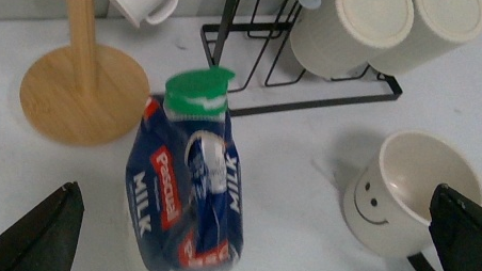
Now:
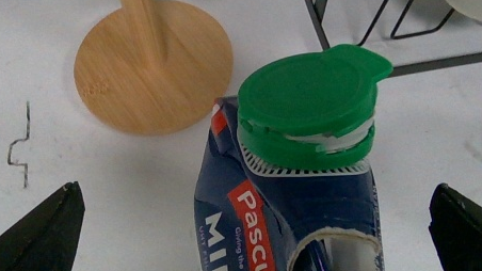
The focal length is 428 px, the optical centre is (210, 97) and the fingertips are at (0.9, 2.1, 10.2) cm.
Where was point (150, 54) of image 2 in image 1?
[87, 83]
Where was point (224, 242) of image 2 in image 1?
[146, 188]
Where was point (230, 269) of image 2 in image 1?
[150, 201]
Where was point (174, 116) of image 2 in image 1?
[102, 132]
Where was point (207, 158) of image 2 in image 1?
[138, 136]
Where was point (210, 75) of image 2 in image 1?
[131, 103]
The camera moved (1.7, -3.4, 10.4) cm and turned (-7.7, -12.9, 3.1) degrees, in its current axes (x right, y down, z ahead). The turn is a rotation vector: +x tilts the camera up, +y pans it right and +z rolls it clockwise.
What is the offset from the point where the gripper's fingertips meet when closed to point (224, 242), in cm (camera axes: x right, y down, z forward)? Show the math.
Match in image 1: (146, 188)
Lens distortion: small
Without the rotation = (146, 188) rotated by (7.7, 12.9, -3.1) degrees = (247, 129)
Disparity in y = 129 − 242 = -113 px
Pixels from centre = 129 − 97 = 32 px
Depth = (focal length × move down − pixels from centre × move ahead) ÷ disparity = (428 × (-3.4) − 32 × 10.4) ÷ (-113) = (-1455.2 − 332.8) ÷ (-113) = -1788 ÷ (-113) = 15.8 cm
Right of the camera = (x − centre x) × depth ÷ focal length = (224 − 210) × 15.8 ÷ 428 = 0.5 cm
Down from the camera = (y − centre y) × depth ÷ focal length = (242 − 97) × 15.8 ÷ 428 = 5.4 cm
From the fingertips = (right, down, depth) − fingertips = (0.5, 5.4, 15.8) − (0.9, 2.1, 10.2) = (-0.4, 3.3, 5.6) cm
Between the fingers? no
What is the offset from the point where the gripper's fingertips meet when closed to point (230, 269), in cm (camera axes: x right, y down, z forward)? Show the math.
Match in image 1: (150, 201)
Lens distortion: small
Without the rotation = (150, 201) rotated by (7.7, 12.9, -3.1) degrees = (251, 142)
Disparity in y = 142 − 269 = -127 px
Pixels from centre = 142 − 97 = 45 px
Depth = (focal length × move down − pixels from centre × move ahead) ÷ disparity = (428 × (-3.4) − 45 × 10.4) ÷ (-127) = (-1455.2 − 468) ÷ (-127) = -1923.2 ÷ (-127) = 15.1 cm
Right of the camera = (x − centre x) × depth ÷ focal length = (230 − 210) × 15.1 ÷ 428 = 0.7 cm
Down from the camera = (y − centre y) × depth ÷ focal length = (269 − 97) × 15.1 ÷ 428 = 6.1 cm
From the fingertips = (right, down, depth) − fingertips = (0.7, 6.1, 15.1) − (0.9, 2.1, 10.2) = (-0.2, 4.0, 4.9) cm
Between the fingers? no
